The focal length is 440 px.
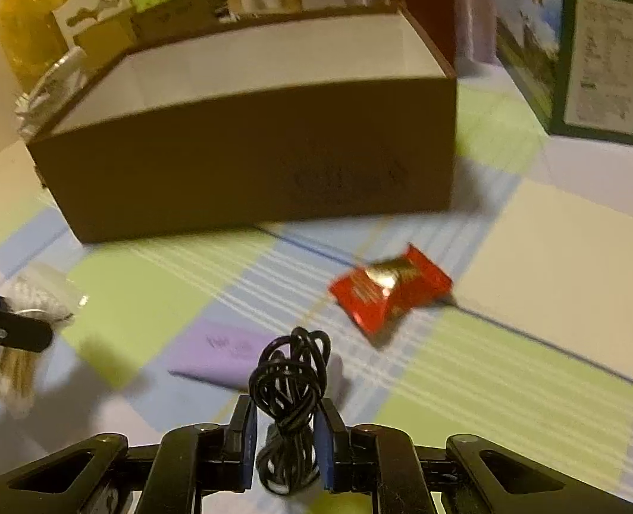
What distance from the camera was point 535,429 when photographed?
21.5cm

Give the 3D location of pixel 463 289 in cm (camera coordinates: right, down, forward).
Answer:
(10.2, 2.1, 29.6)

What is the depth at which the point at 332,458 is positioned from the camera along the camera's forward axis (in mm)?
93

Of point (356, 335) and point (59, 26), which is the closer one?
point (356, 335)

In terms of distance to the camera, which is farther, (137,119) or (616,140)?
(616,140)

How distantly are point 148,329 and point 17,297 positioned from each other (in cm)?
10.3

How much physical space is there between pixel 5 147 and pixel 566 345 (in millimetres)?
1911

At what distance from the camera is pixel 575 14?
331 millimetres

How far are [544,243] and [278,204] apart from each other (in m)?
0.215

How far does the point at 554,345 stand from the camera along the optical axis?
25.3 centimetres

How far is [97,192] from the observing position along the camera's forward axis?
345 mm

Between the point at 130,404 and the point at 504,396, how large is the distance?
230 mm

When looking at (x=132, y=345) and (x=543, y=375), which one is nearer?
(x=543, y=375)

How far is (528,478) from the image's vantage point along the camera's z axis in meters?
0.072

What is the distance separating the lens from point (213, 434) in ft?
0.309

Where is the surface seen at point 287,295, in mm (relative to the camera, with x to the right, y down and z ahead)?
(-20, 27, 313)

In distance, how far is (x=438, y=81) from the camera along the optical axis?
277mm

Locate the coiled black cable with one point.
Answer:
(290,372)
